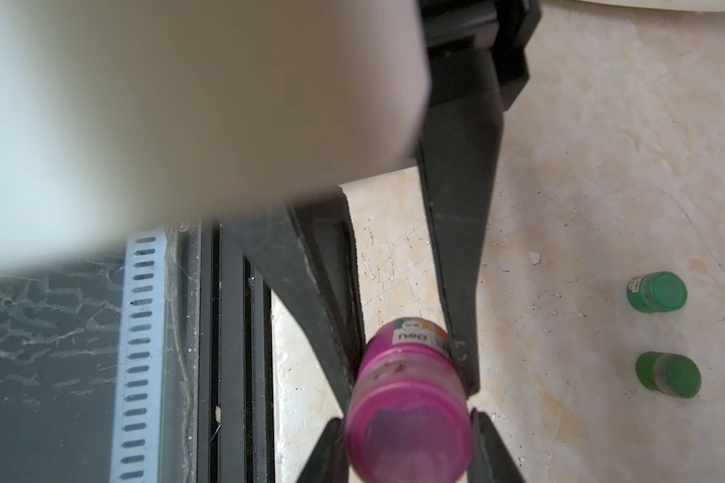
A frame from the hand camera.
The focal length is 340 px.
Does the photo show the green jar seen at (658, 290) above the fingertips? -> Yes
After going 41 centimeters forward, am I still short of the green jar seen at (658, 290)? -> No
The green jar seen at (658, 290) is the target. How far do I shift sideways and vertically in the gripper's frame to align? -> Right by 22.6 centimeters, then down by 8.6 centimeters
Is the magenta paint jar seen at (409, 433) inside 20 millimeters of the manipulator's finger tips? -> Yes
